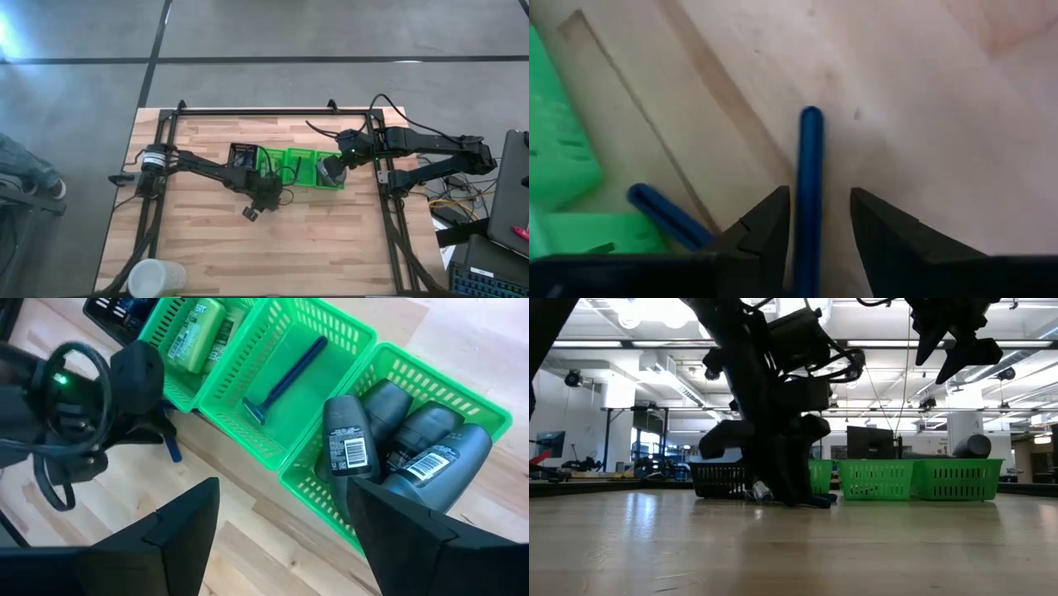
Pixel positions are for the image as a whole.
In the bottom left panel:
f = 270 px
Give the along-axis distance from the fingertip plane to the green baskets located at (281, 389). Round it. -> 21 centimeters.
